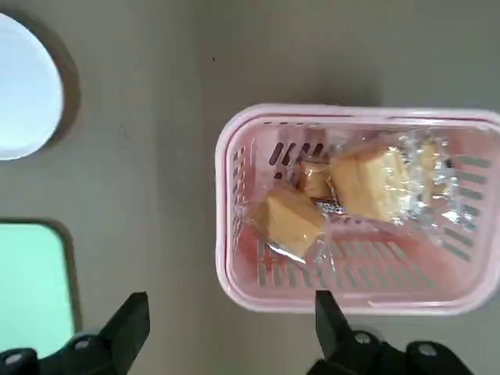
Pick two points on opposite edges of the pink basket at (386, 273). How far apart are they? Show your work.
Physical span: about 20.0 cm
Edges: (356, 313), (359, 108)
Span in pixels = sqrt((359 - 356)^2 + (313 - 108)^2) = 205 px
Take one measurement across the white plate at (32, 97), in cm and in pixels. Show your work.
Physical span: about 14.9 cm
Edges: (32, 34), (32, 152)
Span in pixels = 152 - 34 = 118 px
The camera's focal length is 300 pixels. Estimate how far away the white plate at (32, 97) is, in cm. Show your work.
Depth = focal length * physical span / span in pixels = 300 * 14.9 / 118 = 37.9 cm
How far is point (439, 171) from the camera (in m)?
0.29
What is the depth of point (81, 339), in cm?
9.9
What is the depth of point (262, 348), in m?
0.49
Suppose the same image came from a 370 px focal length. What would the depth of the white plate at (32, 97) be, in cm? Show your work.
Depth = focal length * physical span / span in pixels = 370 * 14.9 / 118 = 46.7 cm
